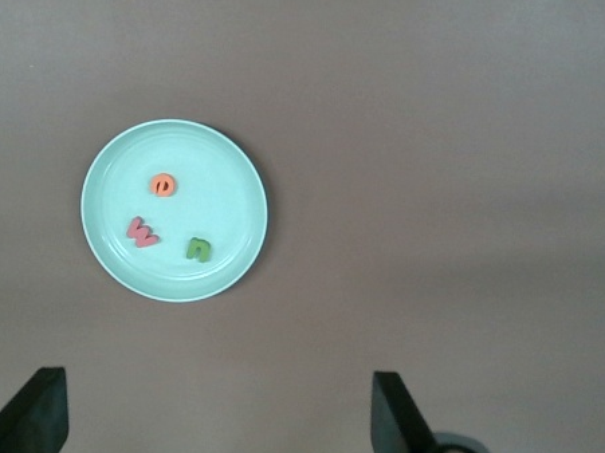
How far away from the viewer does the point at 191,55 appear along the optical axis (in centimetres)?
51.6

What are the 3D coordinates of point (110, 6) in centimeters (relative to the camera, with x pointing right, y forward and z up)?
(-19.6, 50.1, 22.5)

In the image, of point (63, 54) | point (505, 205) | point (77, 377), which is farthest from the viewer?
point (77, 377)

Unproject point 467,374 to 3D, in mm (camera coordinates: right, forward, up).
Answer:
(186, 617, -167)

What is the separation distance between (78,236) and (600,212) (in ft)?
1.849

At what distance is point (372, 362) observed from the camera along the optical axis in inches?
24.05

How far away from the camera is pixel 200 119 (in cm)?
53.4

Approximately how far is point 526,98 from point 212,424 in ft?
1.660

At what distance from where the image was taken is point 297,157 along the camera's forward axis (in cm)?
54.7

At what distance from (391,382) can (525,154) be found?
47.3 centimetres

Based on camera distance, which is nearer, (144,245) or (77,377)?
(144,245)

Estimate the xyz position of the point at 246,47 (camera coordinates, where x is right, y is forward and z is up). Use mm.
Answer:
(-58, 516, 183)

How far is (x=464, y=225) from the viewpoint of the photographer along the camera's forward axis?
570mm

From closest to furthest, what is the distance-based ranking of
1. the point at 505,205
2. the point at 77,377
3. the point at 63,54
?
the point at 63,54
the point at 505,205
the point at 77,377

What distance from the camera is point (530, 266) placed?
0.583m

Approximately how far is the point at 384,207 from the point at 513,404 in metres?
0.279

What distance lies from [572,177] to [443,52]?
0.617ft

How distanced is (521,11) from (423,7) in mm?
95

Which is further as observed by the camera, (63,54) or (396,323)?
(396,323)

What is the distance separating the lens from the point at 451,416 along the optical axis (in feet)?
2.070

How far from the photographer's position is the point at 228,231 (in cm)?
56.2

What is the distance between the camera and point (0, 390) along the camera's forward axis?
61.6 centimetres

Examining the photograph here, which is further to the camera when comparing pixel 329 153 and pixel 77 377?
pixel 77 377
